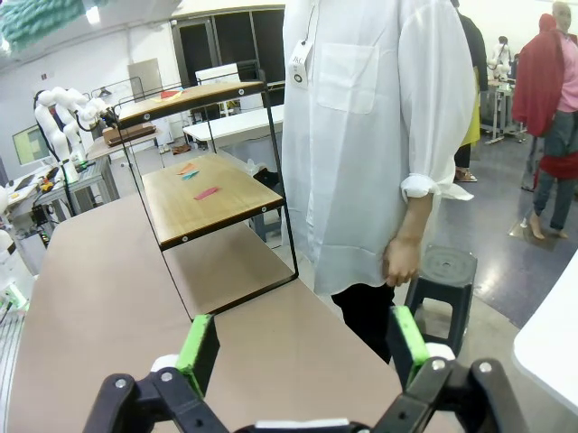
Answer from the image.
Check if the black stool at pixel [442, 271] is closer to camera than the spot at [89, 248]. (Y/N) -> N
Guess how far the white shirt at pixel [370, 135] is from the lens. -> approx. 59.2 cm
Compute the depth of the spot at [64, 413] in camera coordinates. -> approx. 34.9 cm
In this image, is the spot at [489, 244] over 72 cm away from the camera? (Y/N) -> Y
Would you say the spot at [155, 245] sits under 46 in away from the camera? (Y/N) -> Y
